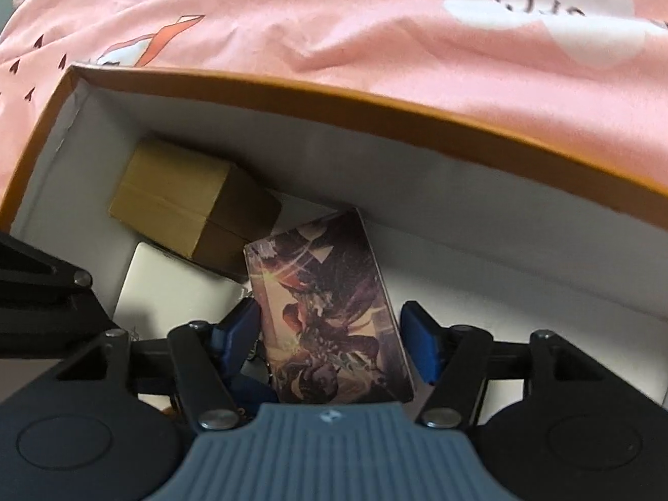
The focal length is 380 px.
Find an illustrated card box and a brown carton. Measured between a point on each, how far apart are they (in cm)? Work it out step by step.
Illustrated card box: pixel (333, 345), depth ≈ 14.9 cm
Brown carton: pixel (195, 203), depth ≈ 14.8 cm
Offset in the image plane ≈ 8.0 cm
Depth offset = 14.9 - 14.8 = 0.1 cm
Distance = √(offset in the image plane² + depth offset²) = √(8.0² + 0.1²) = 8.0 cm
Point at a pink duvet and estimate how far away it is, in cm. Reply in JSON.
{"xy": [485, 32], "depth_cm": 17.5}
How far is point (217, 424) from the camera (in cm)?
5.3
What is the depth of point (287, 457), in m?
0.045
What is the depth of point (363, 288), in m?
0.154
